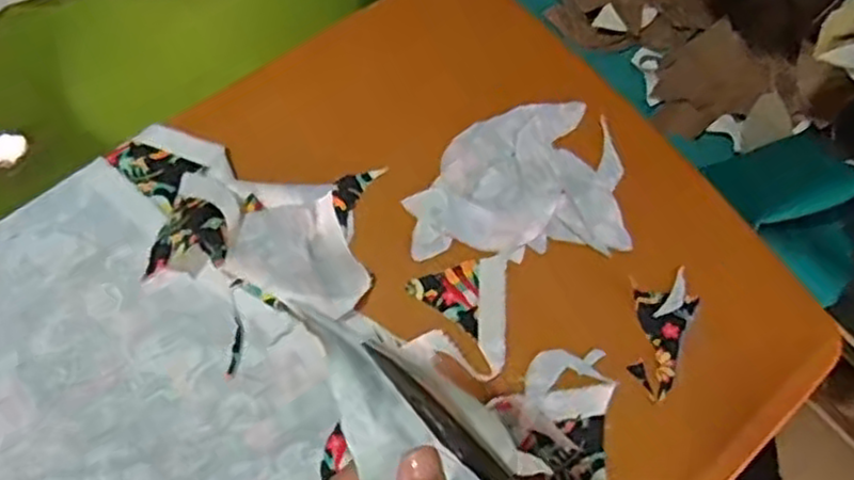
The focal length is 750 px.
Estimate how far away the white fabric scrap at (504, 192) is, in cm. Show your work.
Edge pixels: (402, 202), (617, 202)
Real size ≈ 17.3 cm
Size in pixels = 617 - 402 = 215 px
Distance from the camera = focal length * real size / size in pixels = 750 * 17.3 / 215 = 60.3 cm
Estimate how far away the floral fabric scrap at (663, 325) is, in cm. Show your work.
Edge pixels: (677, 270), (671, 389)
Real size ≈ 8.9 cm
Size in pixels = sqrt((677 - 671)^2 + (389 - 270)^2) = 119 px
Distance from the camera = focal length * real size / size in pixels = 750 * 8.9 / 119 = 56.1 cm
